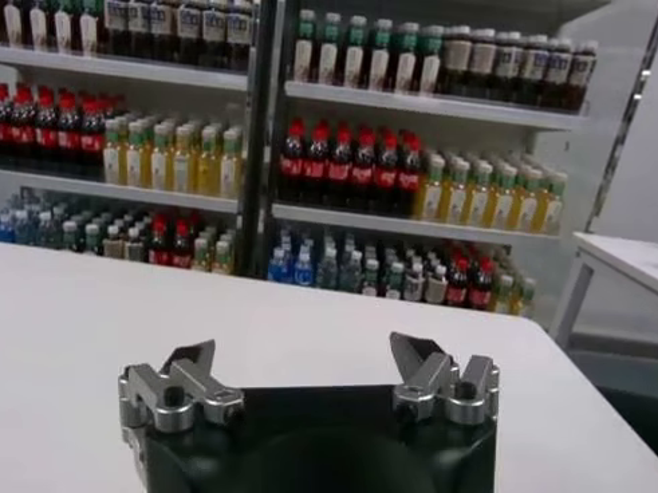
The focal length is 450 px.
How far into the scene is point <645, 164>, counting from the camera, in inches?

Maybe 76.2 inches.

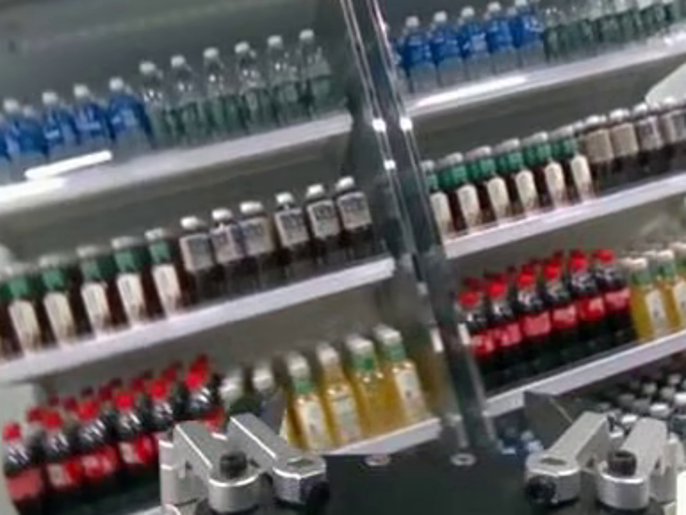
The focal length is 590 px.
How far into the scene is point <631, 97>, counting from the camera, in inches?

Maybe 66.2 inches.

